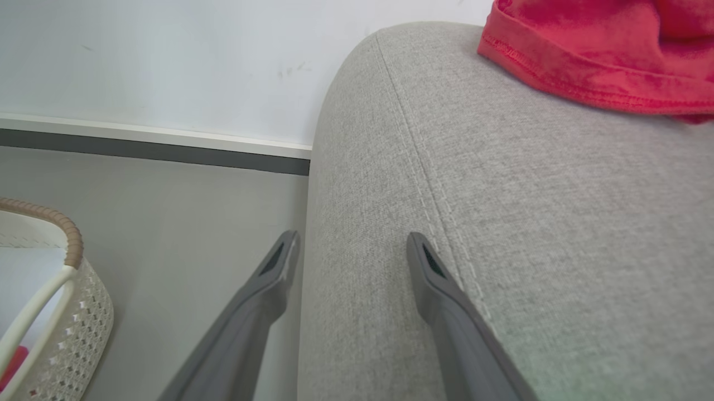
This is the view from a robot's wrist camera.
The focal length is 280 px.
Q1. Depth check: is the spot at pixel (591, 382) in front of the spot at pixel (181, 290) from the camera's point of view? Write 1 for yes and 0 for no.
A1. 1

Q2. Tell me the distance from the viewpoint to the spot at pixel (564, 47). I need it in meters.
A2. 0.130

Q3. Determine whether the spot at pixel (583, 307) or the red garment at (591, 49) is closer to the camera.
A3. spot at pixel (583, 307)

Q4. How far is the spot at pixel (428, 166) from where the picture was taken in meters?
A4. 0.118

